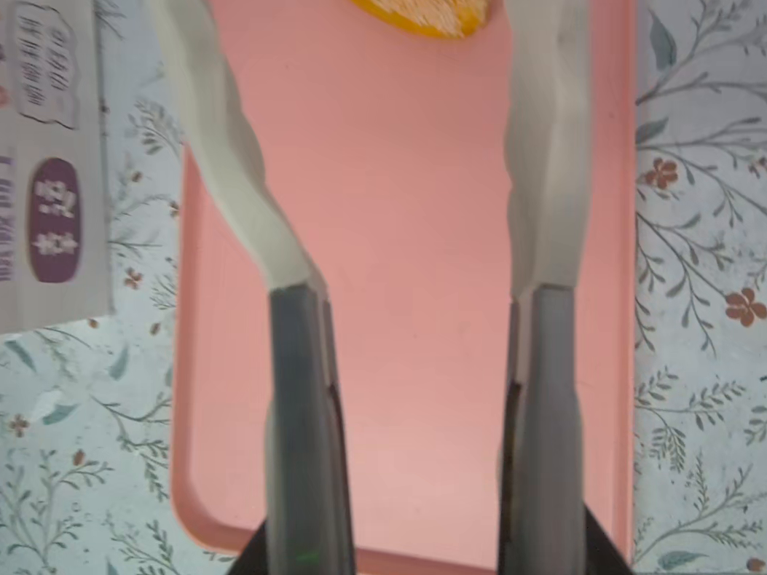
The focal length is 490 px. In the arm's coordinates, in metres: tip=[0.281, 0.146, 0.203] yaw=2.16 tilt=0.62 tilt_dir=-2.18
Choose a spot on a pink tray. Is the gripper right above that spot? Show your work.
Pink tray: at (374, 108)
Going straight down, the gripper lands at: (425, 501)
Error right in the picture ≈ -0.076 m
Error up in the picture ≈ 0.135 m
Picture right, in the arm's axes = (cos(yaw), sin(yaw)) = (cos(2.16), sin(2.16)) = (-0.556, 0.831)
Picture up, in the arm's axes = (-sin(yaw), cos(yaw)) = (-0.831, -0.556)
Move = error right × picture right + error up × picture up = -0.076 × (-0.556, 0.831) + 0.135 × (-0.831, -0.556) = (-0.070, -0.138) m
New position = tip + move = (0.281, 0.146) + (-0.070, -0.138) = (0.211, 0.008) m
Distance to move = √((-0.070)² + (-0.138)²) = 0.155 m
Lined up (within 0.02 m)? 0.155 ≥ 0.02, so no
